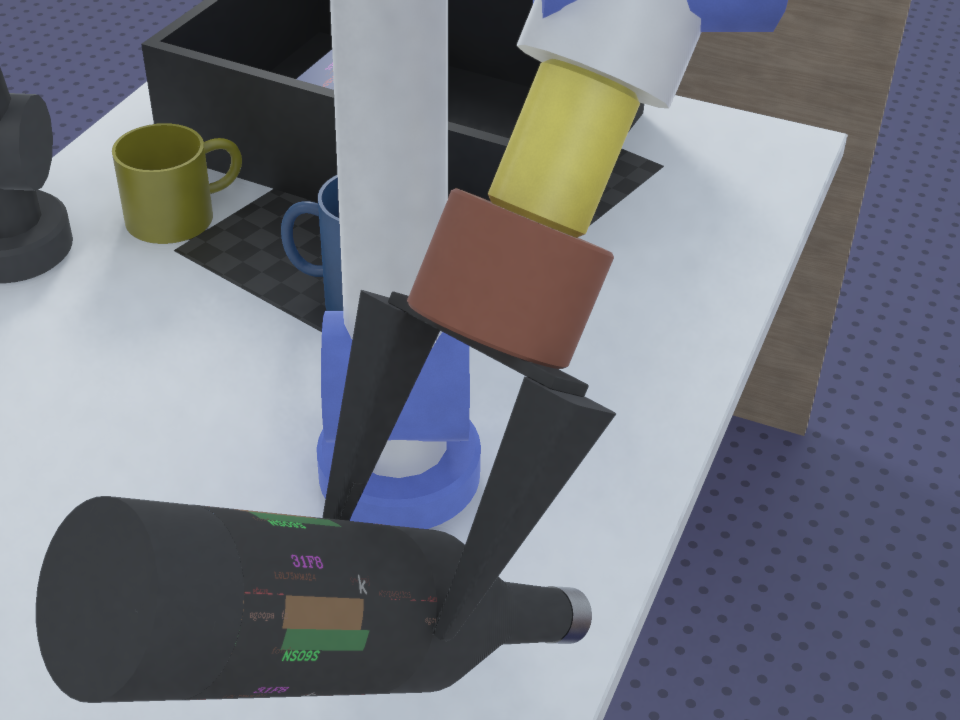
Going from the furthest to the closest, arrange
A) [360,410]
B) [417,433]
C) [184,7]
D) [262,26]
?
[184,7], [262,26], [417,433], [360,410]

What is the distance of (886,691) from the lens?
1.706 meters

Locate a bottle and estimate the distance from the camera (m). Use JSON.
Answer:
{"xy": [266, 606], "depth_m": 0.525}

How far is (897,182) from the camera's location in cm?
257.2

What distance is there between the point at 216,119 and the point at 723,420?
562mm

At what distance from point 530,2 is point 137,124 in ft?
1.384

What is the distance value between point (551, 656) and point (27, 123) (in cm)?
62.1

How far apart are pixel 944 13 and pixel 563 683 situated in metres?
2.612

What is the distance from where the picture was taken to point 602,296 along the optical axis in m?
1.205

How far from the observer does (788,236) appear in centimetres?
127.9

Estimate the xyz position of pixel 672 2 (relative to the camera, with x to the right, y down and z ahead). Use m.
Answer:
(0.078, -0.146, 0.559)

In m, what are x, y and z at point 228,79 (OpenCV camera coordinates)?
(-0.231, -0.258, 1.261)

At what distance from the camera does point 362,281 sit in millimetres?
897

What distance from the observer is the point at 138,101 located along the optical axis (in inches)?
56.65

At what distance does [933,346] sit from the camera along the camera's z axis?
2212 millimetres

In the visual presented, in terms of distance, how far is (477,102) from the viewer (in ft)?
4.734

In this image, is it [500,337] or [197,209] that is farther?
[197,209]

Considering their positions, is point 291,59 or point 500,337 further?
point 291,59
